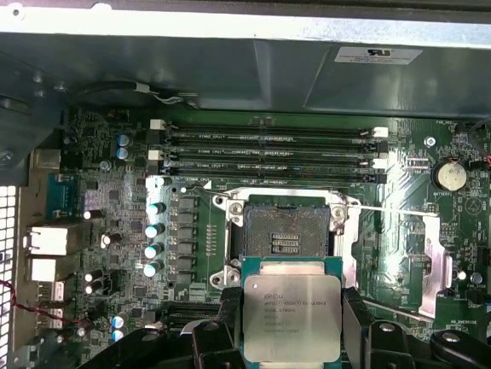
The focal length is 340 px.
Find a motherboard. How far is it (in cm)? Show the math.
Position in the image: (184, 193)
Endpoints: (91, 236), (488, 231)
Span in the image = sqrt((488 - 91)^2 + (236 - 231)^2) = 397 px
Actual span ≈ 28.0 cm
Depth = focal length * actual span / span in the image = 340 * 28.0 / 397 = 24.0 cm
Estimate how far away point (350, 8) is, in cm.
8.9
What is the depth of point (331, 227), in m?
0.234
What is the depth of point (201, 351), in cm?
9.3
